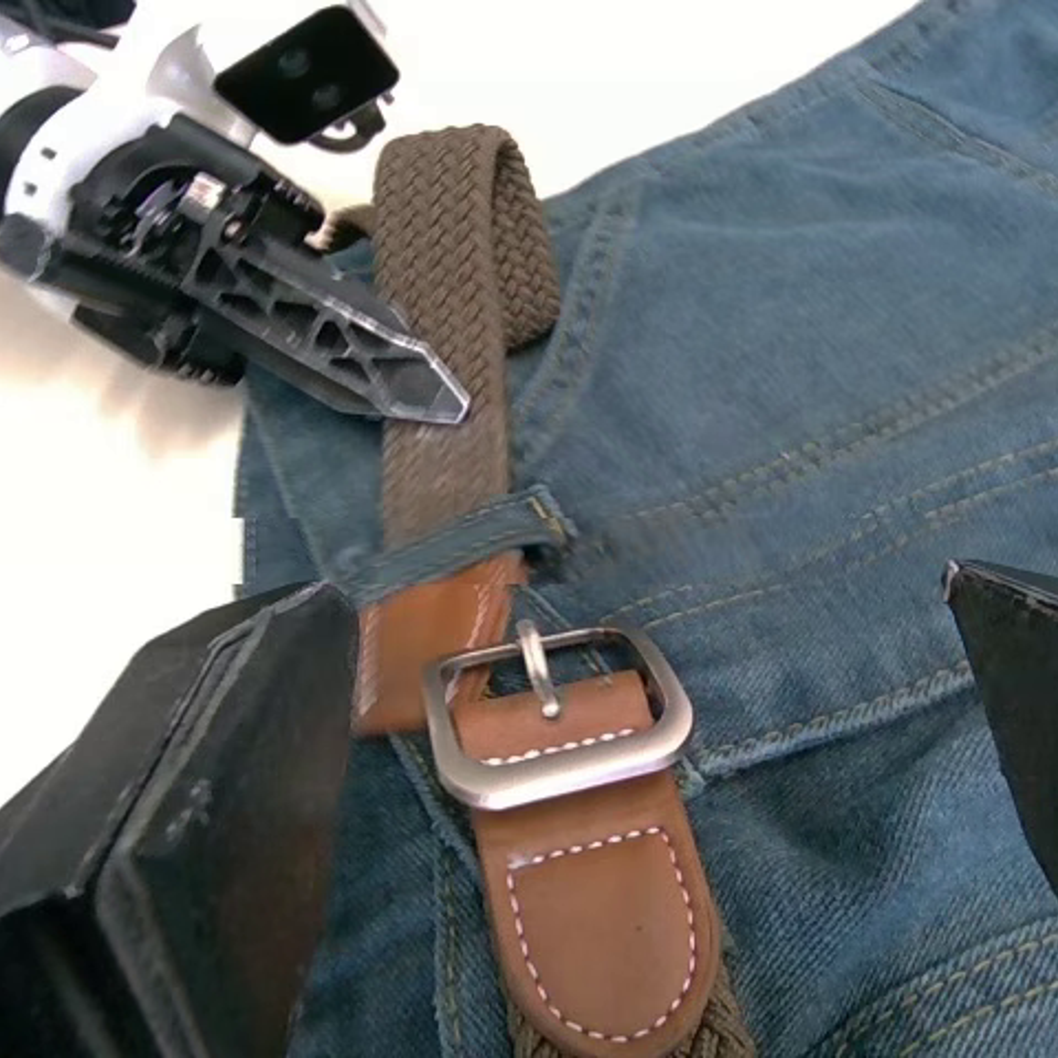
Can the hand, opened 9 cm, get around the silver buckle?
Yes.

From the silver buckle at pixel (494, 787), how far is the tan leather strip at pixel (591, 876)?
1.9 cm.

The silver buckle — depth?
12.7 cm.

What distance separates the tan leather strip at pixel (591, 876) from the camera?
12.3 cm.

